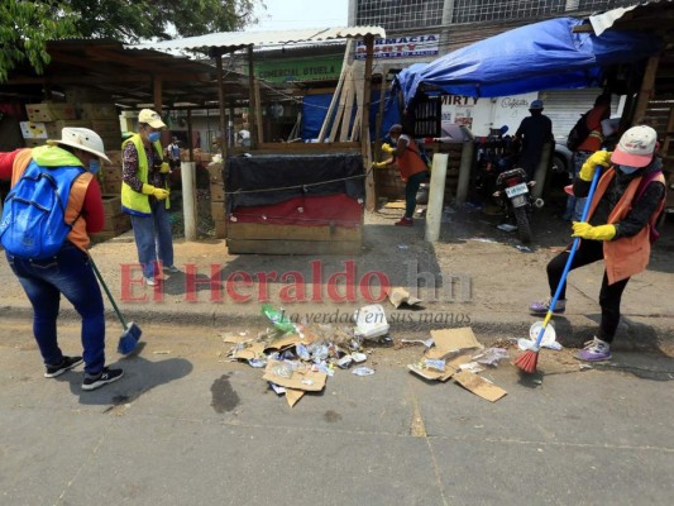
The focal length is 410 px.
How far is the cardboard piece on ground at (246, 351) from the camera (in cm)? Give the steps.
Edges: (231, 353), (264, 349)
Real size ≈ 27.1 cm
Size in pixels = sqrt((264 - 231)^2 + (353 - 349)^2) = 33 px
Distance from the camera = focal length * real size / size in pixels = 410 * 27.1 / 33 = 336.7 cm
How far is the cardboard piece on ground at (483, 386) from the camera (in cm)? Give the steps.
Edges: (455, 373), (502, 397)
Real size ≈ 38.1 cm
Size in pixels = sqrt((502 - 455)^2 + (397 - 373)^2) = 53 px
Distance from the camera = focal length * real size / size in pixels = 410 * 38.1 / 53 = 294.7 cm
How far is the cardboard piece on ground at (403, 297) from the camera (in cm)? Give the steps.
Edges: (389, 301), (421, 300)
Real size ≈ 30.6 cm
Size in pixels = sqrt((421 - 389)^2 + (301 - 300)^2) = 32 px
Distance from the camera = focal length * real size / size in pixels = 410 * 30.6 / 32 = 392.1 cm
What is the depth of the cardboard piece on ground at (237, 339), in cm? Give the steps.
Edges: (222, 339), (252, 339)
Real size ≈ 26.3 cm
Size in pixels = 252 - 222 = 30 px
Distance from the camera = focal length * real size / size in pixels = 410 * 26.3 / 30 = 359.4 cm
